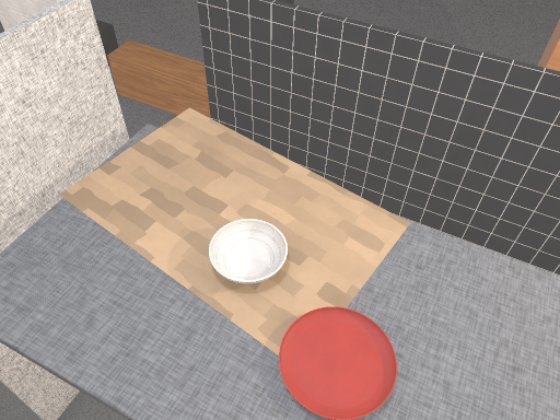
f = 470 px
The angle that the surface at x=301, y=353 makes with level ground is 0 degrees.
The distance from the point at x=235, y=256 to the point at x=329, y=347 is 9.5 inches.
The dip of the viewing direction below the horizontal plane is 48 degrees.
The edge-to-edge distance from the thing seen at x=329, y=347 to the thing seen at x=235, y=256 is 3.4 inches.
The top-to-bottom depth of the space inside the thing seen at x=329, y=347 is 0.4 inches.
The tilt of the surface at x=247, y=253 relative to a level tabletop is 0 degrees.
